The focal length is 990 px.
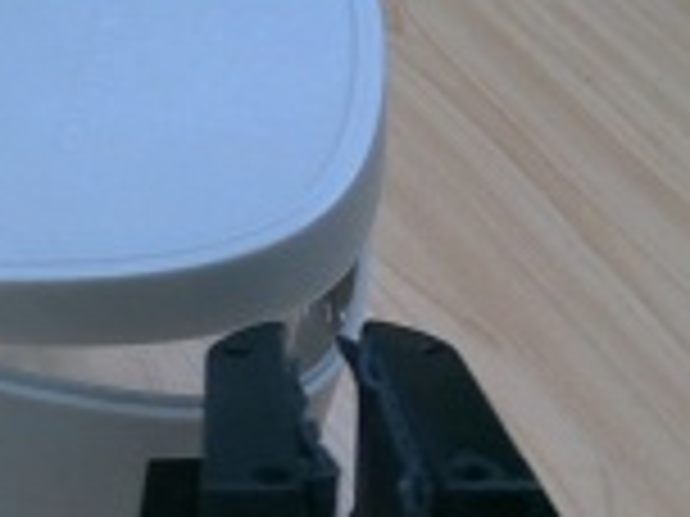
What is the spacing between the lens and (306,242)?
3.81 inches

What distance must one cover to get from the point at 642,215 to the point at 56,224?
263mm

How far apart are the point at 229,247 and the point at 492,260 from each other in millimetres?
220

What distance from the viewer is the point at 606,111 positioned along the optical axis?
375 mm

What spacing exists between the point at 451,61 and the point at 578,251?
96 mm

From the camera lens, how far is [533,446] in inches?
10.35

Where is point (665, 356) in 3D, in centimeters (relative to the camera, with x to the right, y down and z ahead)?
(9.2, 2.9, 29.7)

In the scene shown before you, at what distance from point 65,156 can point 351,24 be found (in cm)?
4.5

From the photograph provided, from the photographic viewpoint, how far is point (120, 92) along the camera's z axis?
4.67 inches

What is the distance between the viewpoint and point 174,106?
0.382ft

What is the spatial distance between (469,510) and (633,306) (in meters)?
0.247

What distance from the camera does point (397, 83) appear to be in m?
0.358

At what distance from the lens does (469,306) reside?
0.960 feet

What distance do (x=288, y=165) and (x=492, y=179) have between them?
237 mm

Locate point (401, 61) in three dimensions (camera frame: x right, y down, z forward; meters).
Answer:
(0.019, -0.071, 0.369)

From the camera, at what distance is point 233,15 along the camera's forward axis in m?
0.146

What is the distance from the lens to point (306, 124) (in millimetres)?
112

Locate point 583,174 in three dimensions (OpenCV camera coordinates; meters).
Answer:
(0.079, -0.028, 0.347)
